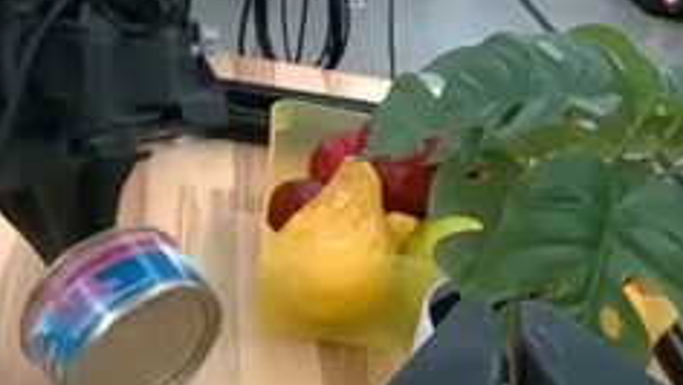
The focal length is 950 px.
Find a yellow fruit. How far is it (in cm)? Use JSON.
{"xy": [328, 261], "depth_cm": 52.1}
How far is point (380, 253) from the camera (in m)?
0.53
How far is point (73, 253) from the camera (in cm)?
42.7
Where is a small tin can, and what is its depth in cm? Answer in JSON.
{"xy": [120, 316], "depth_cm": 40.7}
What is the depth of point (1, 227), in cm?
55.8
